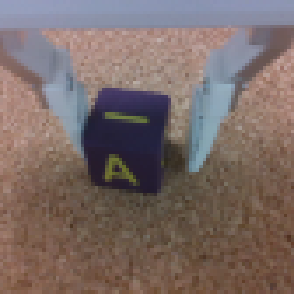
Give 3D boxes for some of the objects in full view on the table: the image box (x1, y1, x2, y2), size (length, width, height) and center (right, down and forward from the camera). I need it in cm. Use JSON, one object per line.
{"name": "purple letter cube", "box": [84, 88, 172, 192], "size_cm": [3.5, 3.4, 3.7], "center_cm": [-0.8, -0.2, 17.6]}

